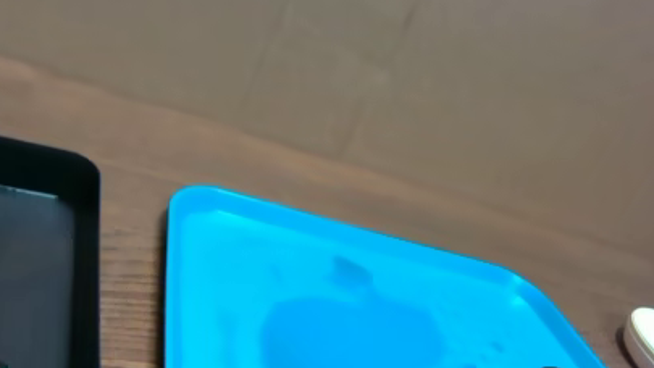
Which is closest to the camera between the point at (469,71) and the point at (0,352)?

the point at (0,352)

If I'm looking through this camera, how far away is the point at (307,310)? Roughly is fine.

39 cm

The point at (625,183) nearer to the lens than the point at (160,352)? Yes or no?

no

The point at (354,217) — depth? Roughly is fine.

57 cm

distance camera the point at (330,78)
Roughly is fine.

64 cm

